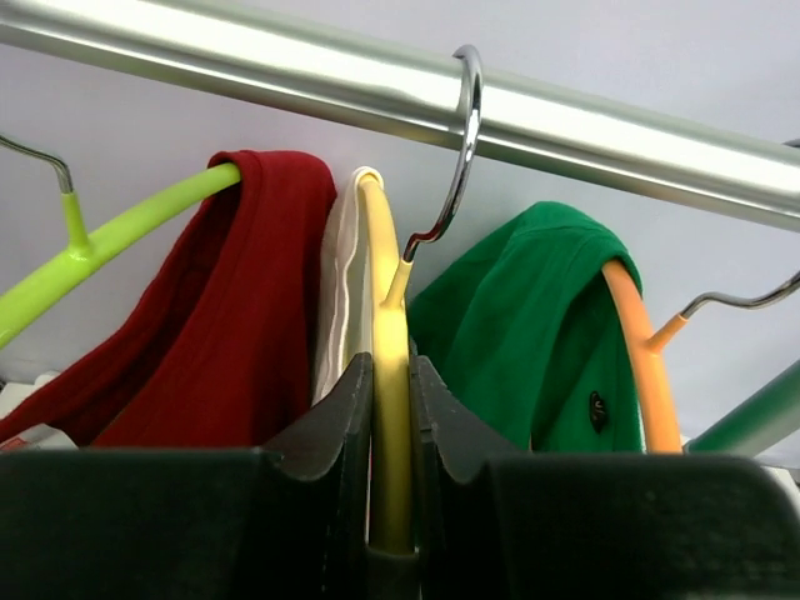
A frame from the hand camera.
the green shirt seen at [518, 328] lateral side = right
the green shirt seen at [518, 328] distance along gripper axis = 0.095 metres
